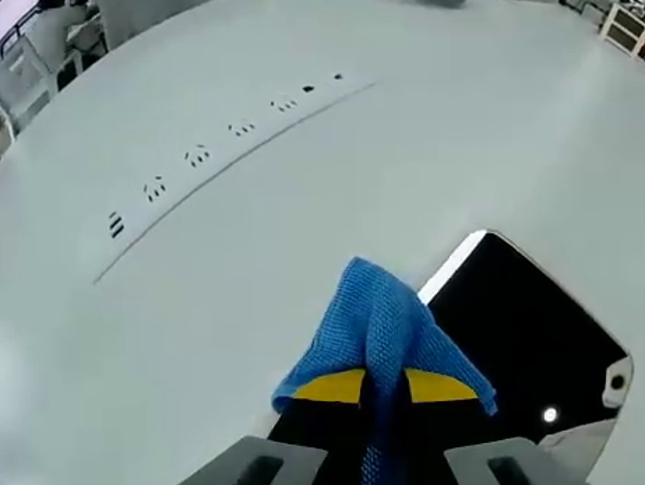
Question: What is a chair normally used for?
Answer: A chair is normally used for a person to sit on.

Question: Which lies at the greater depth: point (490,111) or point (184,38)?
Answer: Point (184,38).

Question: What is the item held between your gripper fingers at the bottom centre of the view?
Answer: A blue cloth.

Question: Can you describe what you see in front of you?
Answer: My gripper is holding a blue cloth over a large white surface, with a flat, shiny black object with a pale edge lying at the lower right. There is a curved dark line on the surface at the upper left, with a row of small dark marks beside it. Some chairs and other furniture are partly visible at the top corners.

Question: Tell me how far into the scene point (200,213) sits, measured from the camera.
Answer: 186 millimeters.

